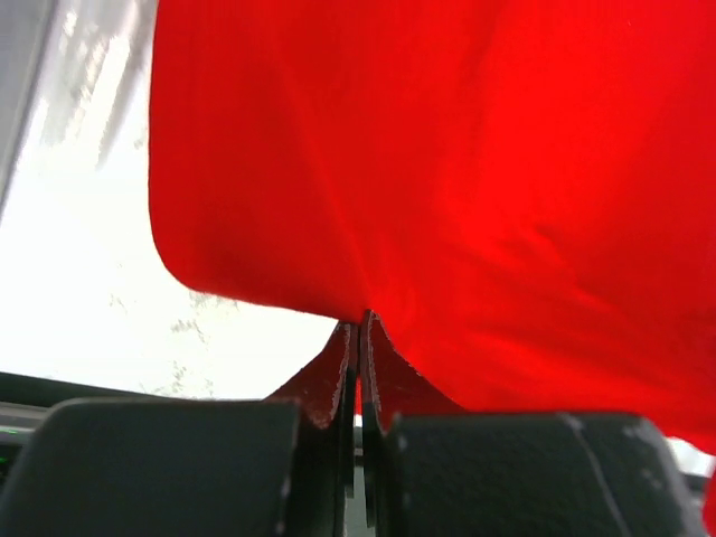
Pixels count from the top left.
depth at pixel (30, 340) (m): 0.23
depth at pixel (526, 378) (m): 0.25
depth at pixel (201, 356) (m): 0.26
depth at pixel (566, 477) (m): 0.03
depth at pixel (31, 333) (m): 0.23
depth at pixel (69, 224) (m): 0.21
